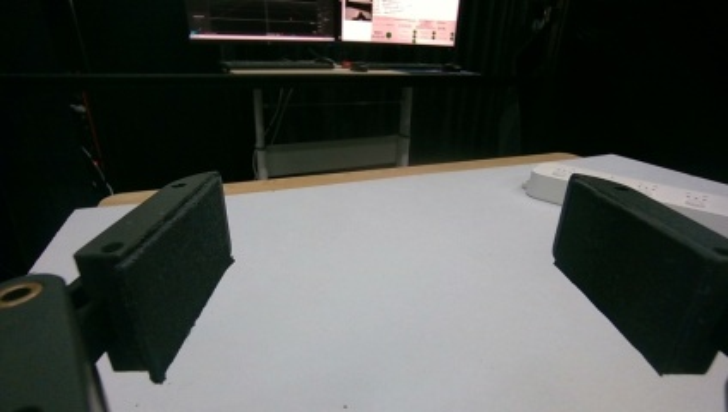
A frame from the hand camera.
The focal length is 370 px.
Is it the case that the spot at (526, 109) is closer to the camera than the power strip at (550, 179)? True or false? False
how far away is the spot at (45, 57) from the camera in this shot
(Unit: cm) 114.1 cm
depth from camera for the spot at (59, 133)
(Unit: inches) 47.6 in
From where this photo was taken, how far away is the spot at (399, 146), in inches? 84.4 in
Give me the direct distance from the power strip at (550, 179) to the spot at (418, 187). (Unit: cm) 15.8 cm
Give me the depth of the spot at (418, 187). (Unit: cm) 48.9 cm
